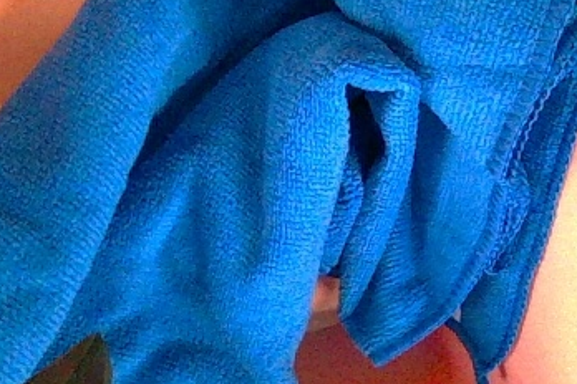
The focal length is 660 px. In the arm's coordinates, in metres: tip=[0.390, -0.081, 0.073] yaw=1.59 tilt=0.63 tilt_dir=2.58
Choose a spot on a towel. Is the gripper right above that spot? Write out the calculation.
Towel: pixel (274, 201)
Spot straight below the gripper: (215, 275)
Error right in the image ≈ 0.012 m
Error up in the image ≈ 0.023 m
Image right, in the arm's axes = (cos(yaw), sin(yaw)) = (cos(1.59), sin(1.59)) = (-0.019, 1.000)
Image up, in the arm's axes = (-sin(yaw), cos(yaw)) = (-1.000, -0.019)
Move = error right · image right + error up · image up = 0.012 · (-0.019, 1.000) + 0.023 · (-1.000, -0.019) = (-0.023, 0.012) m
Target = tip + move = (0.390, -0.081) + (-0.023, 0.012) = (0.367, -0.069) m
Distance to move = √((-0.023)² + 0.012²) = 0.026 m
Lined up (within 0.02 m)? 0.026 ≥ 0.02, so no
